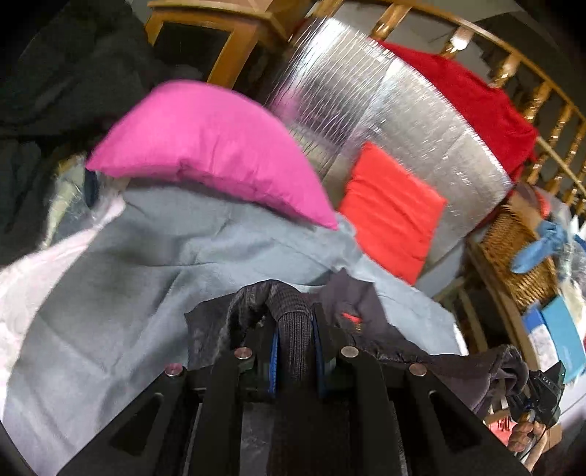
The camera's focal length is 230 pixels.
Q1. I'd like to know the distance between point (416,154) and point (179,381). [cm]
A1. 84.3 cm

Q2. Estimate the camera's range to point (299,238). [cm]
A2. 40.9 cm

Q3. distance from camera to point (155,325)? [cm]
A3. 23.7 cm

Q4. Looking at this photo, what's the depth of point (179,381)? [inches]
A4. 2.4 in

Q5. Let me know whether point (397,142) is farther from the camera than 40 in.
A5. no

